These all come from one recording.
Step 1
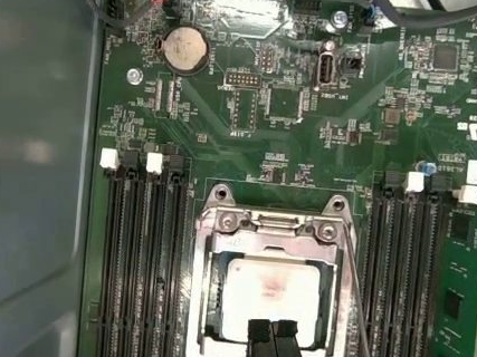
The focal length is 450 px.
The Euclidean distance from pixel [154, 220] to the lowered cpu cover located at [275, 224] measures 6cm.
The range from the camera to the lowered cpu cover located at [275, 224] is 21cm.
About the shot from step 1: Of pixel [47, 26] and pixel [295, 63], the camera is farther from pixel [295, 63].
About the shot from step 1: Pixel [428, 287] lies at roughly 21cm from the camera.
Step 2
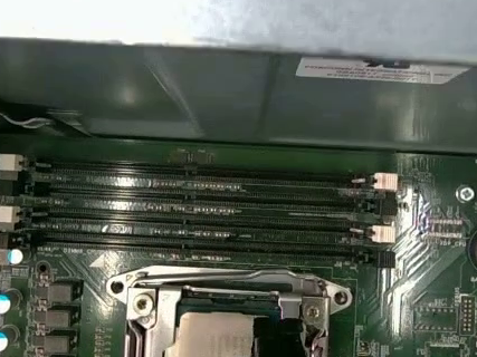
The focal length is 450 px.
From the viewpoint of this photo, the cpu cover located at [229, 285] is 18cm away.
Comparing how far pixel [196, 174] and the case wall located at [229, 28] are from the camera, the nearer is the case wall located at [229, 28].
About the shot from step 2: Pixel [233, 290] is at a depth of 18cm.
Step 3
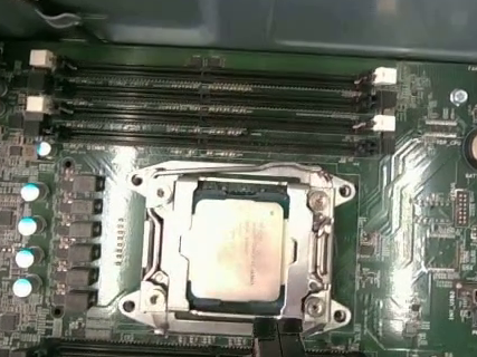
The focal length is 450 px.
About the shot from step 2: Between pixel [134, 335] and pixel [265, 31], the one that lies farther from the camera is pixel [134, 335].
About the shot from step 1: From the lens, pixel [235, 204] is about 21cm away.
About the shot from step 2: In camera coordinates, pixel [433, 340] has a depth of 19cm.
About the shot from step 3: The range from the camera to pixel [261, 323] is 15cm.
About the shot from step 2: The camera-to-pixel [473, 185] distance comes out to 19cm.
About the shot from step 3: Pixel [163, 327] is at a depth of 20cm.
